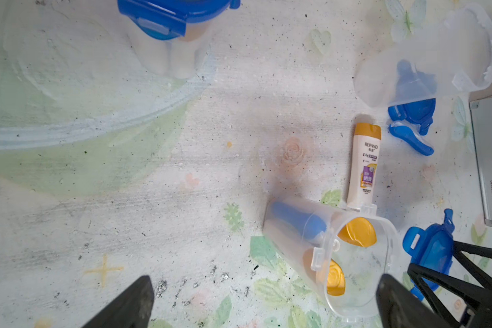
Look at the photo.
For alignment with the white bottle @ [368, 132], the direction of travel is right.
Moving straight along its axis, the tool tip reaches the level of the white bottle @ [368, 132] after 0.25 metres.
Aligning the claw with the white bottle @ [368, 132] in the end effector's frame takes 0.15 metres to the right and 0.03 metres down.
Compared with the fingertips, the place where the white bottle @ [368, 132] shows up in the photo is higher.
